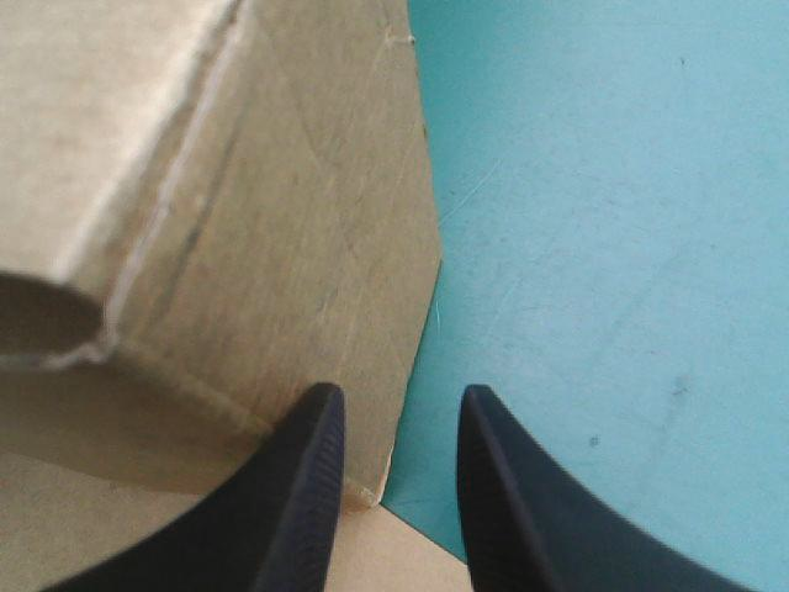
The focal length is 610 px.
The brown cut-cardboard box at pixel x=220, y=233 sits 6 cm from the gripper's fingertips.
